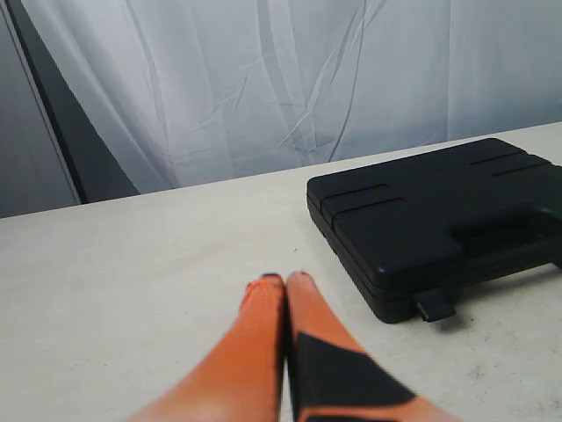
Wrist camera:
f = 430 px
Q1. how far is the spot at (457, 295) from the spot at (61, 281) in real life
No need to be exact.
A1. 17 in

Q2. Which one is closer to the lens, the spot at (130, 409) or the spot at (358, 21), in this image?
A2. The spot at (130, 409)

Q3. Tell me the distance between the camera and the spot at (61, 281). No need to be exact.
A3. 20 in

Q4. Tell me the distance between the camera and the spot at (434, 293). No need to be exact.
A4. 15 in

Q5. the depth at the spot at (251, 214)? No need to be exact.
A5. 23 in

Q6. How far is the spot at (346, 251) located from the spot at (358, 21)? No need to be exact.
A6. 15 in

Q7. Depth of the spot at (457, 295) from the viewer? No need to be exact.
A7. 15 in

